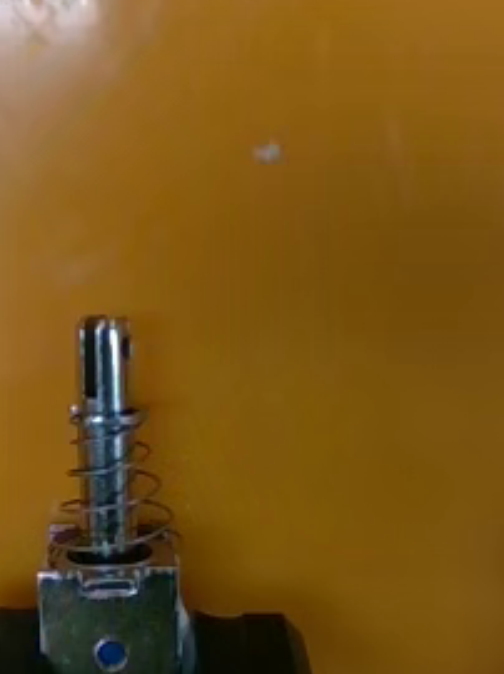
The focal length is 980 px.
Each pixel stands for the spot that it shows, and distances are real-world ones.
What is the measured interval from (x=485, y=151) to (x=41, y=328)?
0.169 ft

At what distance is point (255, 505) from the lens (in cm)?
11.2

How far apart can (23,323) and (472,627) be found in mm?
60

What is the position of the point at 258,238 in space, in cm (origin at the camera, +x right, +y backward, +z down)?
(0.1, -10.6, -1.1)

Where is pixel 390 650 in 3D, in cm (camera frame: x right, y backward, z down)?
(1.5, -11.7, 3.4)

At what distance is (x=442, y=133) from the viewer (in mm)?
106

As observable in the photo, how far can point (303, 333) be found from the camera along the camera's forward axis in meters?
0.109

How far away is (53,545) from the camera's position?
0.105 m

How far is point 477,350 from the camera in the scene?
111mm

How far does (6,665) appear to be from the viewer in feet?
0.319

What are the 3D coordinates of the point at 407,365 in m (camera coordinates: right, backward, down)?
(0.017, -0.111, 0.003)

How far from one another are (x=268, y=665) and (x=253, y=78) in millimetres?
58

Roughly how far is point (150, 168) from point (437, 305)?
0.034 metres

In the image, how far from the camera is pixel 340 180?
4.18 inches

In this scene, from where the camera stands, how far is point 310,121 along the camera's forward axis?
0.104 m

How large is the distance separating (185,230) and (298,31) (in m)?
0.024

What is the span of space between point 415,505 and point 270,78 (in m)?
0.049

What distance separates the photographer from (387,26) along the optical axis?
4.07 inches
